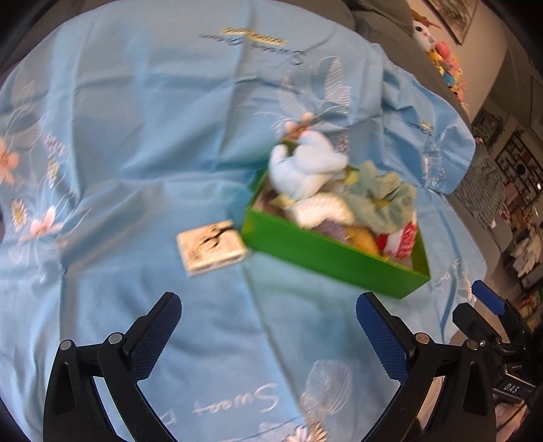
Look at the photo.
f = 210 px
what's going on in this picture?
a container of soft toys and a small cream packet are sitting on a patterned fabric cover, with black gripper fingers reaching in from the edges.

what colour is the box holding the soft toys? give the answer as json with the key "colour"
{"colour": "green"}

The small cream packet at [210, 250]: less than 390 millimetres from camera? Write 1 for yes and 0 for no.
1

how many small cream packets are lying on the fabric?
there's one small cream packet on the fabric.

